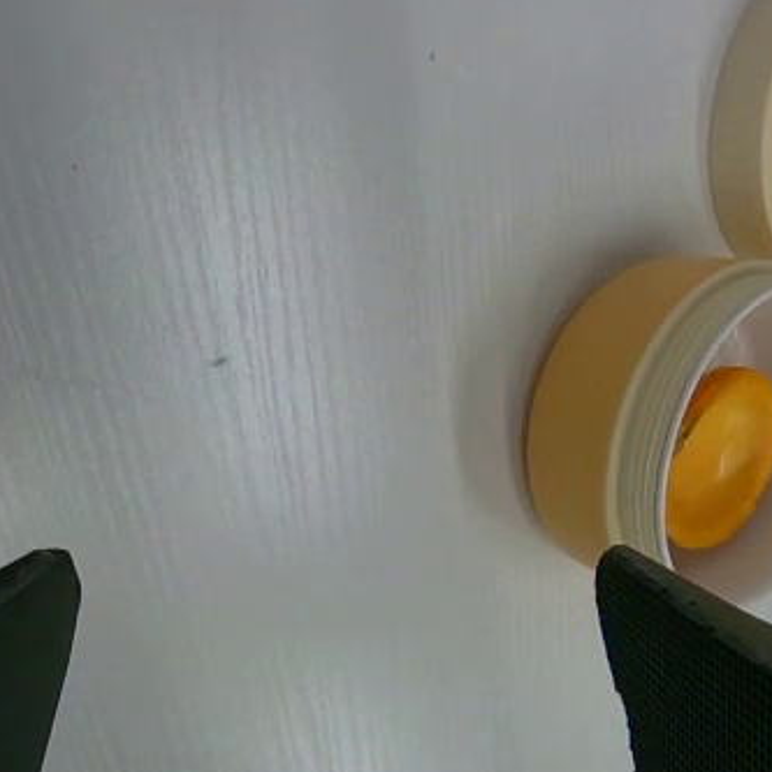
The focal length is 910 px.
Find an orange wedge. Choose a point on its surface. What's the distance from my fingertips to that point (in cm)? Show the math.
Where the fingertips would meet: pixel (328, 572), depth ≈ 14.9 cm
Orange wedge: pixel (731, 441), depth ≈ 30.0 cm
Ahead = object depth − fingertip depth = 30.0 − 14.9 = 15.1 cm
Right of the fingertips ≈ 13.5 cm
Down from the fingertips ≈ -2.4 cm
Total distance = √(ahead² + right² + down²) = √(15.1² + 13.5² + (-2.4)²) = 20.4 cm
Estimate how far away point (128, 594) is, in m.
0.238
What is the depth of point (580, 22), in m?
0.268
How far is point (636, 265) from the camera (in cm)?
30.9
